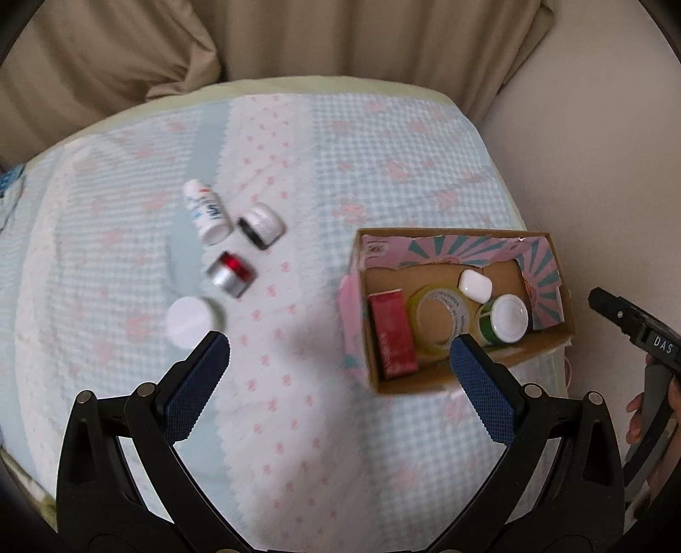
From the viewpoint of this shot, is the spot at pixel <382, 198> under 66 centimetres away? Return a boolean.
true

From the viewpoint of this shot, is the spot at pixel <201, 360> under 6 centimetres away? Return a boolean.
false

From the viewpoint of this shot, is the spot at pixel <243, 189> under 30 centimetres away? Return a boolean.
false

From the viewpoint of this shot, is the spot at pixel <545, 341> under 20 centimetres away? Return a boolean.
false

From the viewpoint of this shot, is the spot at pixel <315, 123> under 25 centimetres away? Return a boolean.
false

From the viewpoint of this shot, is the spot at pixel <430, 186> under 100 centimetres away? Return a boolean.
true

